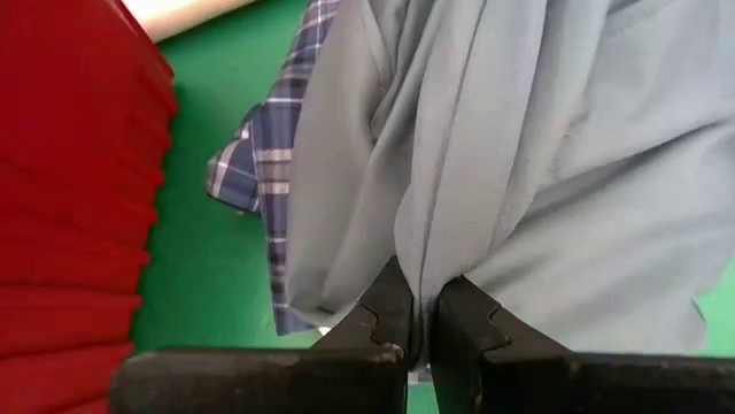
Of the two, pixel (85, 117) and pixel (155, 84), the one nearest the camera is pixel (85, 117).
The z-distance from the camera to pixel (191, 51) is 33.6 centimetres.
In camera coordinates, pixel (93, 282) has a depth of 21.8 centimetres.
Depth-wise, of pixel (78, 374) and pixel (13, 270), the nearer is pixel (13, 270).
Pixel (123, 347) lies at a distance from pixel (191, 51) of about 25.3 centimetres.
